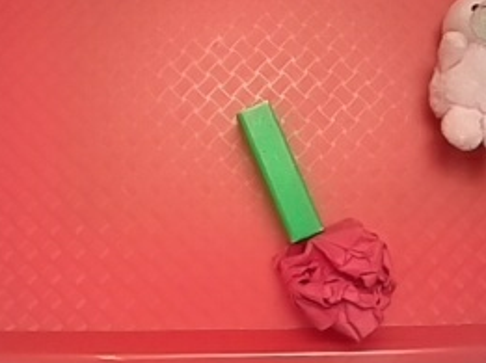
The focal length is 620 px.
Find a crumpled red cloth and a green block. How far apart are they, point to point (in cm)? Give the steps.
Crumpled red cloth: pixel (336, 278), depth ≈ 26.4 cm
Green block: pixel (278, 172), depth ≈ 27.5 cm
Offset in the image plane ≈ 5.2 cm
Depth offset = 27.5 - 26.4 = 1.1 cm
Straight-line distance = √(offset in the image plane² + depth offset²) = √(5.2² + 1.1²) = 5.3 cm
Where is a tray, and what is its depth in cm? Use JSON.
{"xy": [34, 103], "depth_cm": 30.9}
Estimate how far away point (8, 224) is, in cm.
30.4
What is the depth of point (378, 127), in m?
0.297
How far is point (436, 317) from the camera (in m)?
0.290
